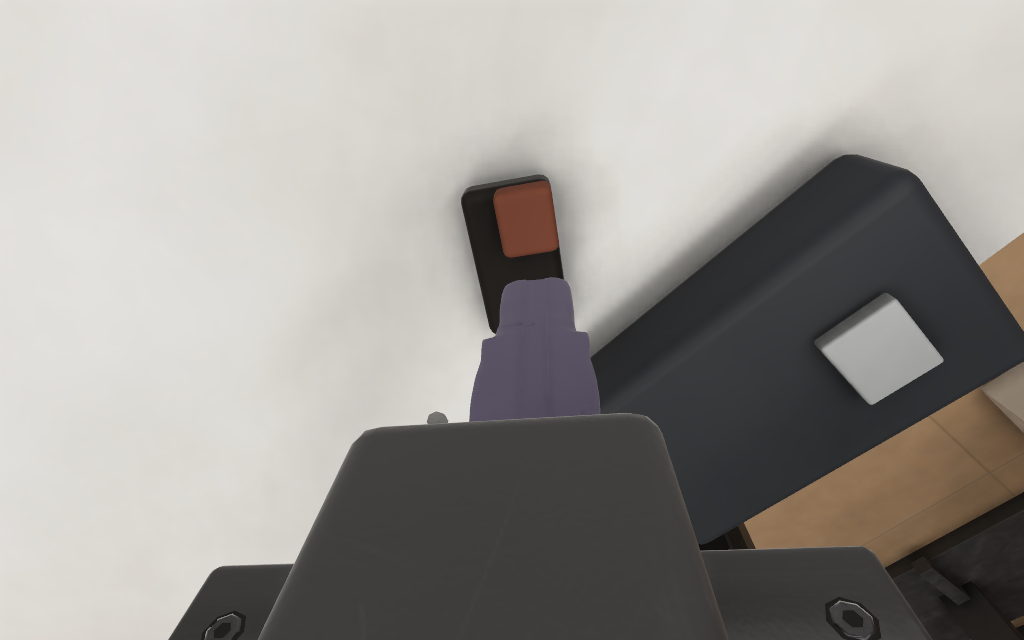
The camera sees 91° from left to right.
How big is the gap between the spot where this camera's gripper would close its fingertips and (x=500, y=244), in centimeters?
12.1

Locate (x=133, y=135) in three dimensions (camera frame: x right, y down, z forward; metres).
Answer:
(-0.212, -0.103, 0.283)

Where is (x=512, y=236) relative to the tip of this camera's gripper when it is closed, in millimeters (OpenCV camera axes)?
(-8, -37, 93)

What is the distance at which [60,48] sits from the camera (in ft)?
0.864

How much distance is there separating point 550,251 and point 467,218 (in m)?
0.050

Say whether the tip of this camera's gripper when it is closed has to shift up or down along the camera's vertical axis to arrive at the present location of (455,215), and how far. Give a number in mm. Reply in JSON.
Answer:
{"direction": "up", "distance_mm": 56}

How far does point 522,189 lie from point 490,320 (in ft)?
0.284

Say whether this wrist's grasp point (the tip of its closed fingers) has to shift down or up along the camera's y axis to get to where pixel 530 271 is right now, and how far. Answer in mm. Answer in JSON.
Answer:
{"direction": "up", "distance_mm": 22}

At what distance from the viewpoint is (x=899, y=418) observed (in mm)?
282

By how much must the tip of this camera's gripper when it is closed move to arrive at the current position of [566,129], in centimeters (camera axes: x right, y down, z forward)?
(2.1, -9.7, 10.6)

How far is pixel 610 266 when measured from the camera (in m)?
0.310

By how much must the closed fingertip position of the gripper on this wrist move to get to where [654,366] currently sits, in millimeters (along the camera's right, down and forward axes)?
(69, 31, 107)

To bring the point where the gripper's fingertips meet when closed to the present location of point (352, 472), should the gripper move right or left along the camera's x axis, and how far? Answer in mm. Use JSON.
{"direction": "left", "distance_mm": 23}

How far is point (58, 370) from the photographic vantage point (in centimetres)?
35.9

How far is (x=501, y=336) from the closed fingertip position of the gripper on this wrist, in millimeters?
40

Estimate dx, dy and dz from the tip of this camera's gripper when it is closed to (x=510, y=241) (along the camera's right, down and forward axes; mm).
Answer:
(-9, -35, 94)

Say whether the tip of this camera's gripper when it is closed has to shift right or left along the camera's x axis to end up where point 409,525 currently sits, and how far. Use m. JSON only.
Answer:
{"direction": "left", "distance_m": 0.017}

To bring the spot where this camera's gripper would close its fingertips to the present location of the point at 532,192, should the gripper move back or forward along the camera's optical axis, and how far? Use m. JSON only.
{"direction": "forward", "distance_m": 0.083}

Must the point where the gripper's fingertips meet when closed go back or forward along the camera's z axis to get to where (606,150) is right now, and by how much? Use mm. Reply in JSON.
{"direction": "forward", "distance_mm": 110}
